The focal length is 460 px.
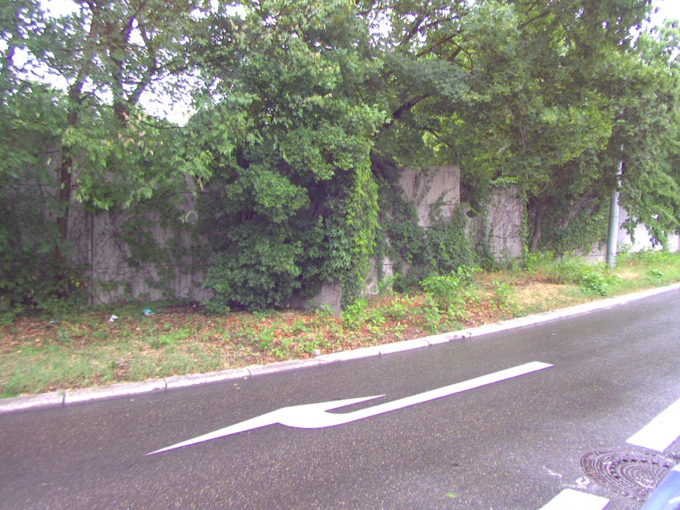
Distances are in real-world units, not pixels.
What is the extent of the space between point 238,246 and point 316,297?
169cm

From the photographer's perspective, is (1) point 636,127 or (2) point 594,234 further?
(2) point 594,234

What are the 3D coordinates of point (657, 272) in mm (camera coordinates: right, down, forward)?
(11280, 586, 16806)

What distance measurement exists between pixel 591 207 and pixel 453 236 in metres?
10.8

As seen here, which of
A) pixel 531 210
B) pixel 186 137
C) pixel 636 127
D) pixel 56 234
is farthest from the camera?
pixel 531 210

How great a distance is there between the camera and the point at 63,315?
723 cm

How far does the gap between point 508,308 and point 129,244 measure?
7.83 m

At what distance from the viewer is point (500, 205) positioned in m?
15.8

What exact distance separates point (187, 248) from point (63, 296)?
2.58 m

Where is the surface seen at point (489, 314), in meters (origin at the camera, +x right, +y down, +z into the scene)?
(2.93, 1.12, 9.18)

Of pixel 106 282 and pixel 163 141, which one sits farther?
pixel 106 282

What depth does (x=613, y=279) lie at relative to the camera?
13952 mm

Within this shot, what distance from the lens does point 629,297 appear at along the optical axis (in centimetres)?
1207

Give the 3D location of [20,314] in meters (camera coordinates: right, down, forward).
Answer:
(-5.25, 0.94, 7.34)

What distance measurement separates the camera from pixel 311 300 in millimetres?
8334

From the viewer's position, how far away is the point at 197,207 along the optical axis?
9.67 m

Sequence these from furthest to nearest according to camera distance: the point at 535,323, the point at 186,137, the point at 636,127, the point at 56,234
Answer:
1. the point at 636,127
2. the point at 535,323
3. the point at 56,234
4. the point at 186,137

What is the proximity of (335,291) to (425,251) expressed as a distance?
3910mm

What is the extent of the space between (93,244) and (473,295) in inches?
317

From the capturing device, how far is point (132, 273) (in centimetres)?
904

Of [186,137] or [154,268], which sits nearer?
[186,137]

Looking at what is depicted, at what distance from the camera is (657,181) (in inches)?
885

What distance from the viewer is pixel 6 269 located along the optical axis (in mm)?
7068
